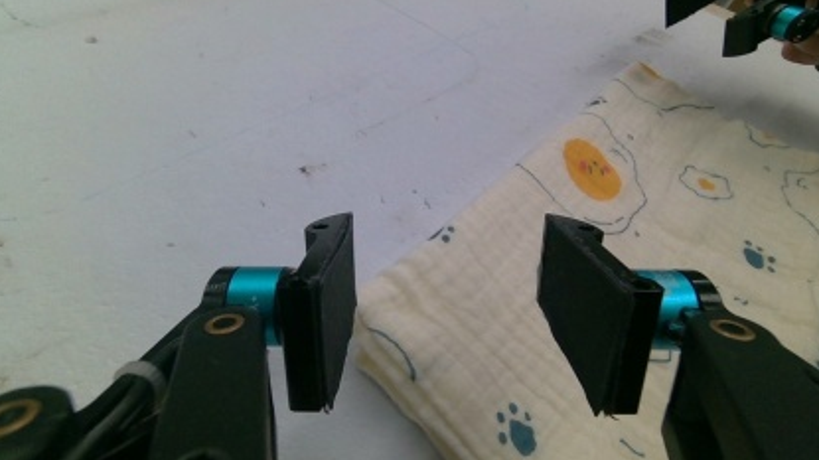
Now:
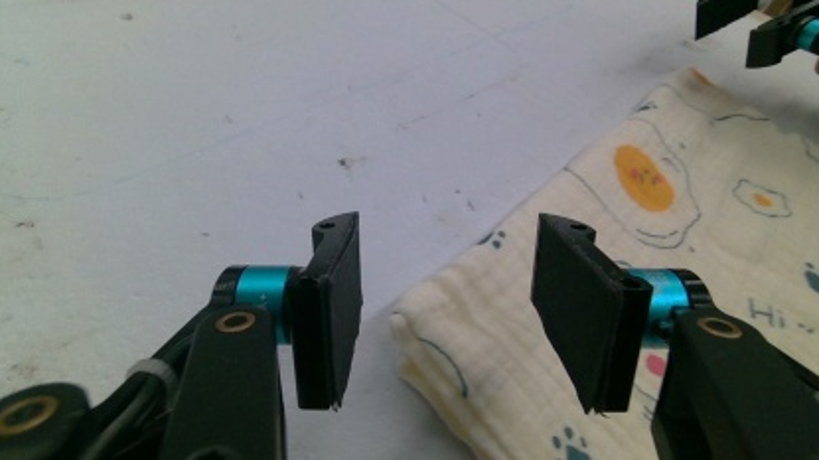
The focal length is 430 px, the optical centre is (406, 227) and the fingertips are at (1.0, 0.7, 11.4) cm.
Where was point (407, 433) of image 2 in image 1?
[363, 418]
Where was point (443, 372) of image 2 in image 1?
[392, 358]
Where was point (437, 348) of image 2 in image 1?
[385, 336]
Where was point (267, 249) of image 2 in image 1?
[231, 256]
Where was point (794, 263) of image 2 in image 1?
[734, 242]
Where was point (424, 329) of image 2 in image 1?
[373, 320]
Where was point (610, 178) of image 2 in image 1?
[559, 171]
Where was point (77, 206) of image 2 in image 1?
[46, 224]
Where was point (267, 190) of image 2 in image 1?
[231, 200]
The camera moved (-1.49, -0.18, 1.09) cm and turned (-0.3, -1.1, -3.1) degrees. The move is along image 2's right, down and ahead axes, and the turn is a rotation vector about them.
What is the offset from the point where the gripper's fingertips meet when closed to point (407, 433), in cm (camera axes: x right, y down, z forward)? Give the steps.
In image 1: (363, 418)
Lens distortion: small
Corrected for the turn = (363, 418) rotated by (0.3, 1.1, 3.1) degrees = (361, 413)
Disparity in x = 361 − 407 = -46 px
Pixels from centre = 361 − 406 = -45 px
Depth = (focal length × move right − pixels from centre × move ahead) / disparity = (430 × (-1.49) − (-45) × 1.09) / (-46) = (-640.7 − (-49.05)) / (-46) = -591.65 / (-46) = 12.9 cm
Right of the camera = (x − centre x) × depth / focal length = (407 − 406) × 12.9 / 430 = 0.0 cm
Down from the camera = (y − centre y) × depth / focal length = (433 − 227) × 12.9 / 430 = 6.2 cm
From the fingertips = (right, down, depth) − fingertips = (0.0, 6.2, 12.9) − (1.0, 0.7, 11.4) = (-1.0, 5.5, 1.5) cm
Is that point where the fingertips would close? no
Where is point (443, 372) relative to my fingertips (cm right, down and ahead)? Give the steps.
In image 1: (392, 358)
Lens distortion: small
Corrected for the turn = (392, 358) rotated by (0.3, 1.1, 3.1) degrees = (393, 355)
Disparity in x = 393 − 443 = -50 px
Pixels from centre = 393 − 406 = -13 px
Depth = (focal length × move right − pixels from centre × move ahead) / disparity = (430 × (-1.49) − (-13) × 1.09) / (-50) = (-640.7 − (-14.17)) / (-50) = -626.53 / (-50) = 12.5 cm
Right of the camera = (x − centre x) × depth / focal length = (443 − 406) × 12.5 / 430 = 1.1 cm
Down from the camera = (y − centre y) × depth / focal length = (372 − 227) × 12.5 / 430 = 4.2 cm
From the fingertips = (right, down, depth) − fingertips = (1.1, 4.2, 12.5) − (1.0, 0.7, 11.4) = (0.1, 3.5, 1.1) cm
Is that point where the fingertips would close? no
